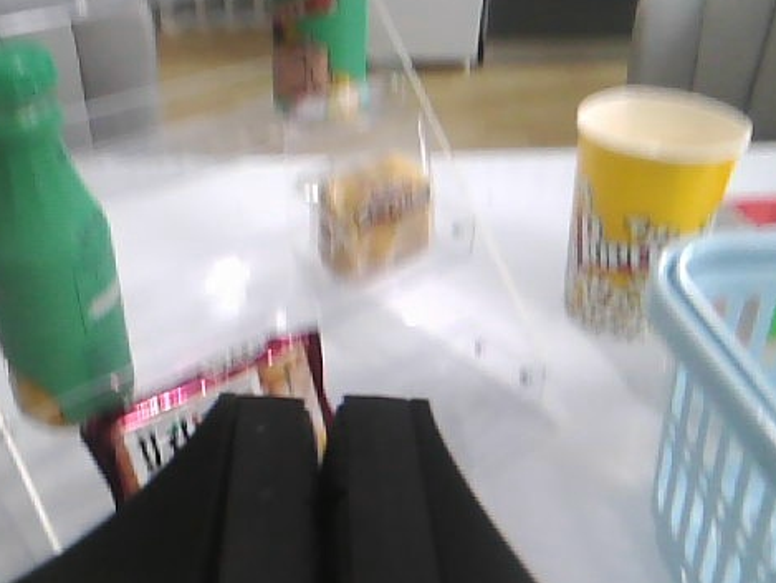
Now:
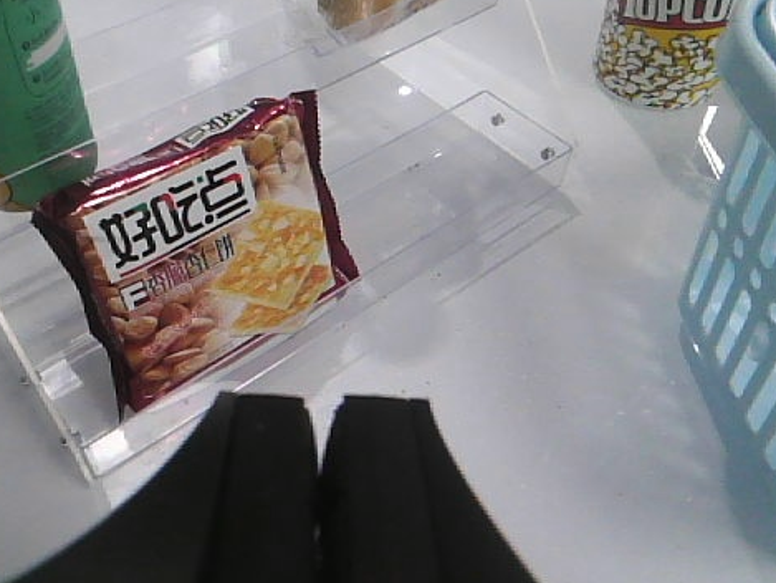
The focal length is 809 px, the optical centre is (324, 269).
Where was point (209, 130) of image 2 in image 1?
[229, 360]
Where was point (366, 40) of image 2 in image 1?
[362, 288]
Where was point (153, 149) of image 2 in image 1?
[182, 377]
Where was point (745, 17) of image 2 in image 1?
[660, 273]
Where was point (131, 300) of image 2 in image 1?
hidden
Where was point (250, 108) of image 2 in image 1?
[264, 343]
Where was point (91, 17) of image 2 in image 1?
[127, 266]
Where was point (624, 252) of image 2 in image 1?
[600, 466]
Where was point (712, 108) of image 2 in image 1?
hidden
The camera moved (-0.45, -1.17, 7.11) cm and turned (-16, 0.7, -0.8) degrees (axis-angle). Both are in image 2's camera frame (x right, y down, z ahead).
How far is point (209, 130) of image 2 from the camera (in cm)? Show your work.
In image 1: (229, 360)
Lens distortion: small
Without the rotation = (229, 360) rotated by (16, -0.7, 0.8) degrees = (218, 131)
Parallax in x = 218 − 209 = 9 px, too small to triangulate
Depth ≈ 38.4 cm
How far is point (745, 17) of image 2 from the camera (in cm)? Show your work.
In image 1: (660, 273)
Lens distortion: small
Without the rotation = (660, 273) rotated by (16, -0.7, 0.8) degrees = (662, 47)
Parallax in x = 662 − 745 = -83 px
Pixels from centre = 662 − 324 = 338 px
Depth = (focal length × move right − pixels from centre × move ahead) ÷ parallax = (809 × (-0.45) − 338 × 7.11) ÷ (-83) = (-364.05 − 2403.18) ÷ (-83) = -2767.23 ÷ (-83) = 33.3 cm
